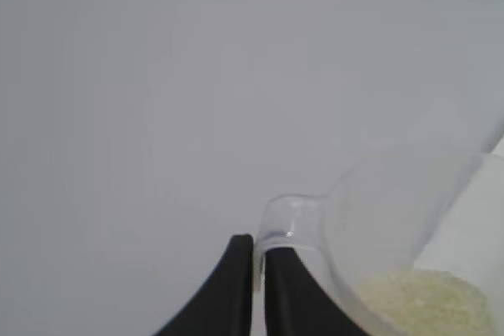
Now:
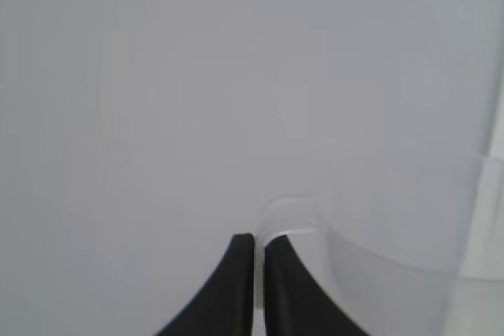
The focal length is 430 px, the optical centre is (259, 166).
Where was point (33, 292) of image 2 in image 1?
out of view
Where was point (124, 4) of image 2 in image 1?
out of view
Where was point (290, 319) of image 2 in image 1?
on the gripper
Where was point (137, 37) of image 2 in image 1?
out of view
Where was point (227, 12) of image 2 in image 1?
out of view
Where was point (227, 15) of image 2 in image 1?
out of view
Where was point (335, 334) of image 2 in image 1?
on the gripper
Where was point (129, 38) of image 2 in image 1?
out of view
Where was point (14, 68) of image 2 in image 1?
out of view
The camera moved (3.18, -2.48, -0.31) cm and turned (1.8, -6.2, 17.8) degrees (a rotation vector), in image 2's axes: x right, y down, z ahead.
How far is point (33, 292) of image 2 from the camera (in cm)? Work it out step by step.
Same point in image 1: out of view, so can't triangulate
Depth by eye ≈ 47.3 cm
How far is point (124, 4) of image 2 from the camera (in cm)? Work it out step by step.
Same point in image 1: out of view, so can't triangulate
Depth by eye ≈ 46.2 cm
